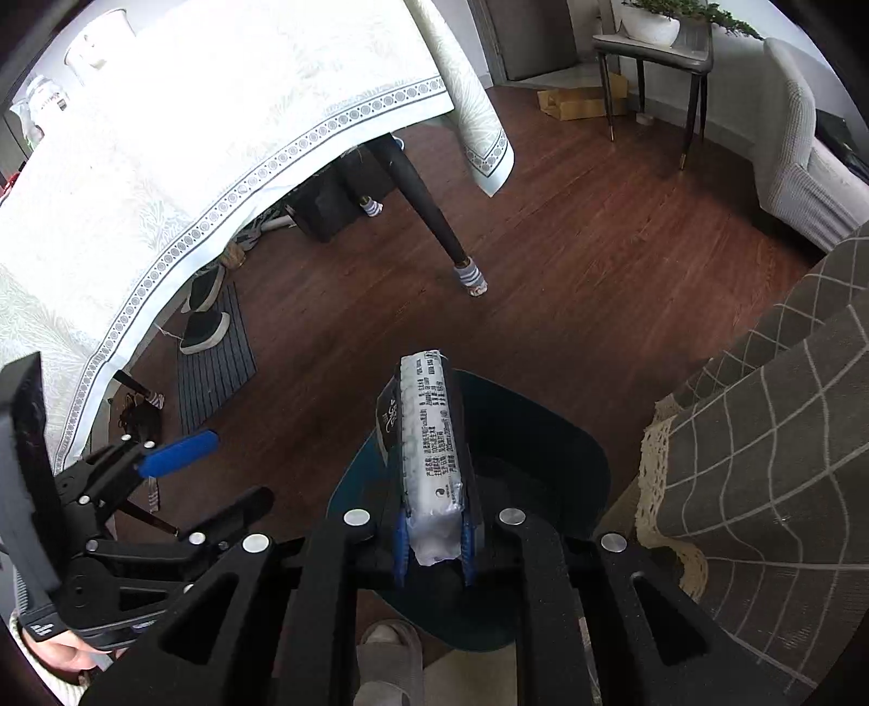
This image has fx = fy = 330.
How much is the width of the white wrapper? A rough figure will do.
16mm
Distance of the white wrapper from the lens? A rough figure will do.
89mm
